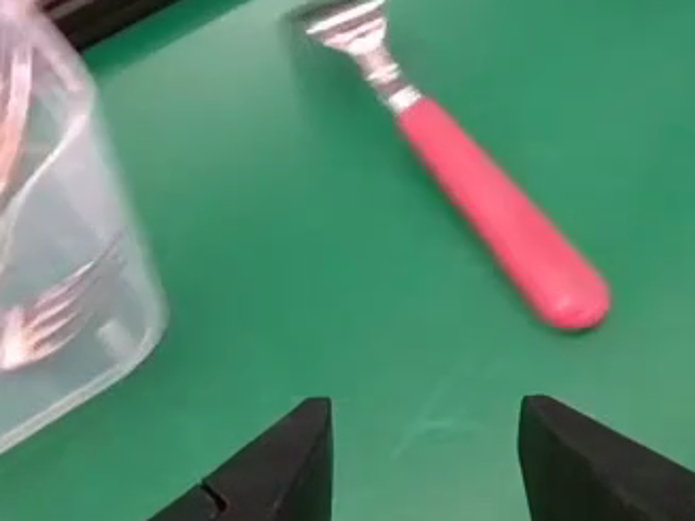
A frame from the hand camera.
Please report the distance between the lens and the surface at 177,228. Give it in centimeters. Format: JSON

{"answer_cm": 24}

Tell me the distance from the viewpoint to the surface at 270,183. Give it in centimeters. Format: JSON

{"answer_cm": 25}

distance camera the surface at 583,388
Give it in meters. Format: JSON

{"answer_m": 0.19}

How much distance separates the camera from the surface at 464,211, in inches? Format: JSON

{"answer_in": 9}

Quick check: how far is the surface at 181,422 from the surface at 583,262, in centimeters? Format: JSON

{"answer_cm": 13}

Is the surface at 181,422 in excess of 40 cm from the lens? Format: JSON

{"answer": false}

